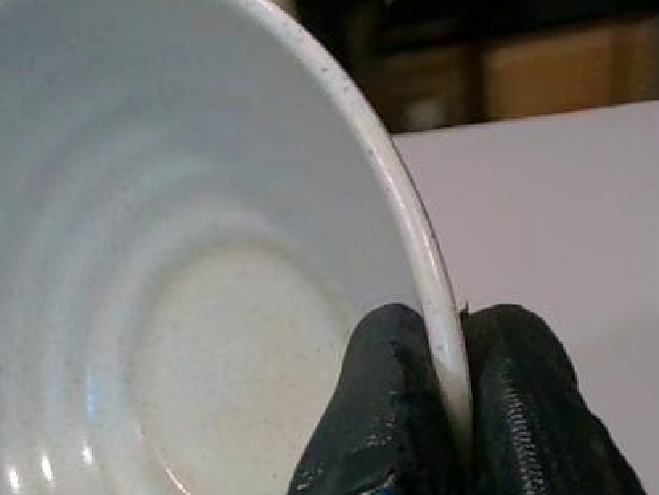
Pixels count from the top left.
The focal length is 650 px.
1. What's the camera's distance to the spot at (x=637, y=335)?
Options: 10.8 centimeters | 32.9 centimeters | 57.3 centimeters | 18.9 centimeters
32.9 centimeters
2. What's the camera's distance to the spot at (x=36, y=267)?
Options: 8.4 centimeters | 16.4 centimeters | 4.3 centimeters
16.4 centimeters
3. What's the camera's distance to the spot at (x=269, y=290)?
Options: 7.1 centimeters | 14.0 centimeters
14.0 centimeters
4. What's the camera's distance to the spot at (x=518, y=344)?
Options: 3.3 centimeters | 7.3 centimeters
7.3 centimeters
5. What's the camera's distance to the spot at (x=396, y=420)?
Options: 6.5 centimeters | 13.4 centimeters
6.5 centimeters
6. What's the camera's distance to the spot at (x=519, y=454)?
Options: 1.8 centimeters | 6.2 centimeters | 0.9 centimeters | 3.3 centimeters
6.2 centimeters
